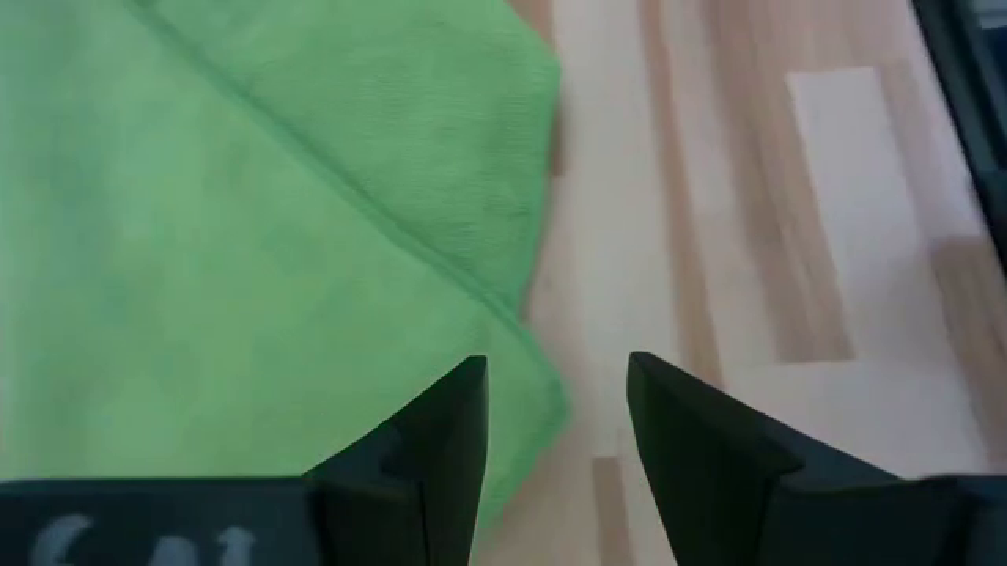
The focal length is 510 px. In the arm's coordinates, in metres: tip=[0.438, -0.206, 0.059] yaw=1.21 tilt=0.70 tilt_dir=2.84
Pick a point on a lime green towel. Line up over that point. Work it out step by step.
Lime green towel: at (274, 151)
Where the gripper would land: (547, 411)
Offset right in the image ≈ -0.110 m
Offset up in the image ≈ 0.104 m
Image right, in the arm's axes = (cos(yaw), sin(yaw)) = (cos(1.21), sin(1.21)) = (0.353, 0.936)
Image up, in the arm's axes = (-sin(yaw), cos(yaw)) = (-0.936, 0.353)
Move = offset right × image right + offset up × image up = -0.110 × (0.353, 0.936) + 0.104 × (-0.936, 0.353) = (-0.136, -0.066) m
Target = tip + move = (0.438, -0.206) + (-0.136, -0.066) = (0.302, -0.272) m
Distance to move = √((-0.136)² + (-0.066)²) = 0.151 m
Lined up before the move (within 0.02 m)? 0.151 ≥ 0.02, so no
